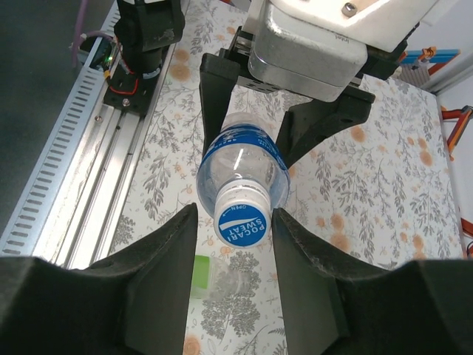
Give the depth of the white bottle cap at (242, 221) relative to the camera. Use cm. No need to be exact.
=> 14 cm
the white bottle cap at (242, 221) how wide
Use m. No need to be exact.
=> 0.03 m
